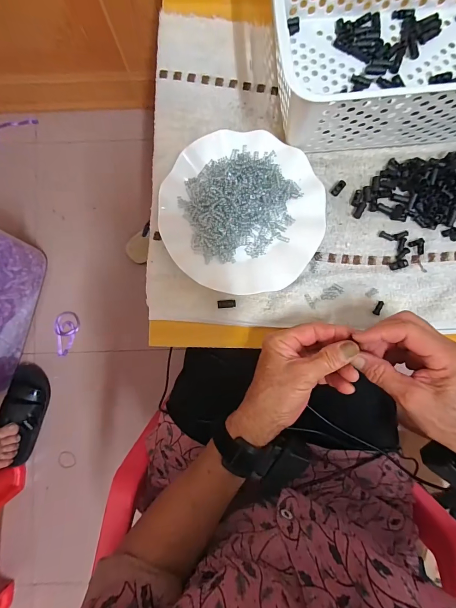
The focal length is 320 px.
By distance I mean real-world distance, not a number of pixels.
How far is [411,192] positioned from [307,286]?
0.163 meters

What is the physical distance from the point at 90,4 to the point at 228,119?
0.492m

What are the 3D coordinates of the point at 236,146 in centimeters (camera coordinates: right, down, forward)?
(0.9, -18.2, 36.7)

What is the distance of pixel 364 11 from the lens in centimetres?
38.4

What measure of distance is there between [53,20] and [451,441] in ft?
3.138

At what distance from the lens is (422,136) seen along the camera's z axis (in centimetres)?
35.7

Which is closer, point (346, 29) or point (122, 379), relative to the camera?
point (346, 29)

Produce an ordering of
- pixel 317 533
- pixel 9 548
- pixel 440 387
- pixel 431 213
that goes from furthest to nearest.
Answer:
pixel 9 548 > pixel 431 213 > pixel 317 533 > pixel 440 387

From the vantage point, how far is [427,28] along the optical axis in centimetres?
38.2

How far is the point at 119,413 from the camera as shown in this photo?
858 mm

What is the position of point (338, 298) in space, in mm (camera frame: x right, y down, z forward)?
(130, -7, 373)

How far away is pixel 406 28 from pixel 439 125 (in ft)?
0.499

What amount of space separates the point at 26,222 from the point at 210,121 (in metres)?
0.712

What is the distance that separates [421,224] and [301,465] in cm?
30.3

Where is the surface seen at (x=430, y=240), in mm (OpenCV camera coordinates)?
(238, -75, 372)

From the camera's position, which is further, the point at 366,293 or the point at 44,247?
the point at 44,247

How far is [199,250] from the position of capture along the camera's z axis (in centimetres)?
36.2

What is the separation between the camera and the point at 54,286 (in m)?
0.859

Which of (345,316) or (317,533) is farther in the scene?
(345,316)

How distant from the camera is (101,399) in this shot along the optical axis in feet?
2.781

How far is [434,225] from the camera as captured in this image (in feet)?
1.206

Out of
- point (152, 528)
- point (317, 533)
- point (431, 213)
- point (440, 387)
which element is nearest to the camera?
point (440, 387)

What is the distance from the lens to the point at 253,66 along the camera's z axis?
15.34 inches
